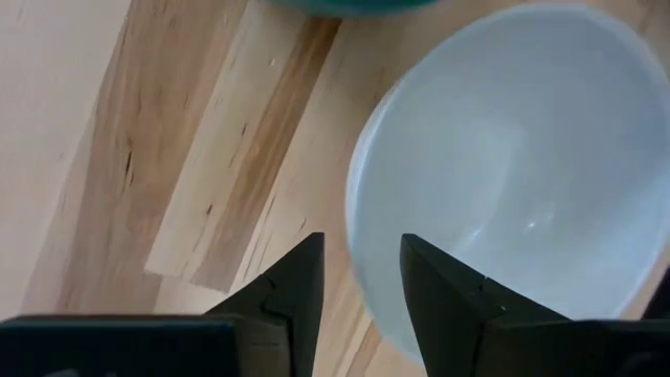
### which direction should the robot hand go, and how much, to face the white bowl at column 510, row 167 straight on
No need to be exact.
0.08 metres to the right; 0.01 metres up

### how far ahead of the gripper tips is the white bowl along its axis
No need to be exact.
0.08 metres

